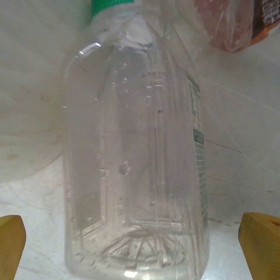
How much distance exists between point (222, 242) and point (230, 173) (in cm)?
3.7

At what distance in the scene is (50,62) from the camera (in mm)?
105

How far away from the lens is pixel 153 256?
3.16 inches

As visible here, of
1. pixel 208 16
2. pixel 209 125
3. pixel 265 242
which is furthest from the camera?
pixel 209 125

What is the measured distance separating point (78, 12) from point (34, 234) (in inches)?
6.17

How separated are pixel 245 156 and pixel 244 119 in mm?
19

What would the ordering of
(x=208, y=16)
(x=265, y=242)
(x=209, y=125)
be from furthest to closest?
(x=209, y=125), (x=208, y=16), (x=265, y=242)

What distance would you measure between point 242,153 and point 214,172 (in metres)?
0.017

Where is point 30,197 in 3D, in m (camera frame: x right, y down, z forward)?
(-0.085, 0.044, 0.173)

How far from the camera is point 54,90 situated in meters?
0.114

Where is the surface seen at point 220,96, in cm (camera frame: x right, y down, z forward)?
(4.4, -2.4, 12.6)

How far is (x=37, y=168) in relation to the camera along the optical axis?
0.158 m

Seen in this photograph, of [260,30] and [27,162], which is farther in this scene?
[27,162]

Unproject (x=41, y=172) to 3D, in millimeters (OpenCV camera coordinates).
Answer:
(-74, 25, 169)

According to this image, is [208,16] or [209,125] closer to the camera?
[208,16]

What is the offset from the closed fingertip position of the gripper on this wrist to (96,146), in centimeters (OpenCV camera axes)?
(-1.4, -3.3, 0.0)

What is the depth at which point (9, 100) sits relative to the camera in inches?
3.75

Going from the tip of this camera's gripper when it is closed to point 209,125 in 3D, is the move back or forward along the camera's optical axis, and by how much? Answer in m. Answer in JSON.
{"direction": "forward", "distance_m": 0.035}

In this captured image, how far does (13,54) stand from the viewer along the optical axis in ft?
0.287

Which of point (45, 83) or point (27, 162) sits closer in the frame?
point (45, 83)

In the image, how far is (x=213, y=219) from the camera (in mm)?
125

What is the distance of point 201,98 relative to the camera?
0.129m

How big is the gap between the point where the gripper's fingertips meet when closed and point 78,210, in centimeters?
2.3

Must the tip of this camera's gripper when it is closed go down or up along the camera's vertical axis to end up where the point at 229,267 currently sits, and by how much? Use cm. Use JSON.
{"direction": "down", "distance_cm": 3.1}

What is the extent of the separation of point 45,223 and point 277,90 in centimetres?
17.1

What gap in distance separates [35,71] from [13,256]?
0.076m

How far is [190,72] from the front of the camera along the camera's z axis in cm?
13.1
